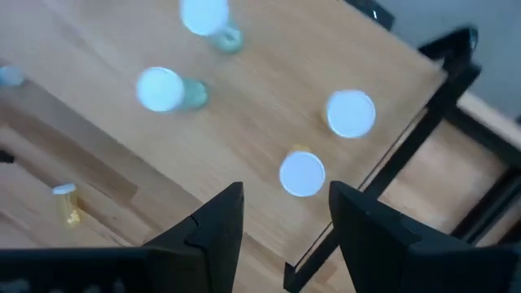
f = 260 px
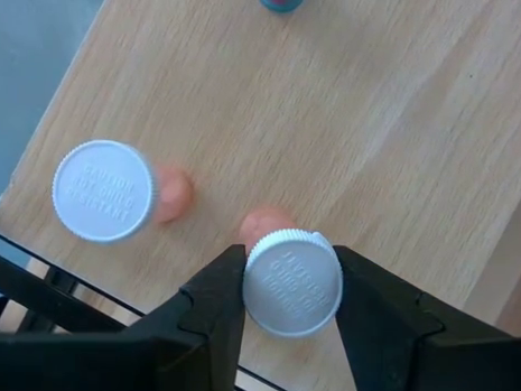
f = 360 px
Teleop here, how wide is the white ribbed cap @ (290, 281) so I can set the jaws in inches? 1.0 inches
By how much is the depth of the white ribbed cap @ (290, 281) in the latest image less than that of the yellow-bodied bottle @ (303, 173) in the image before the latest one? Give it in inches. 2.6 inches
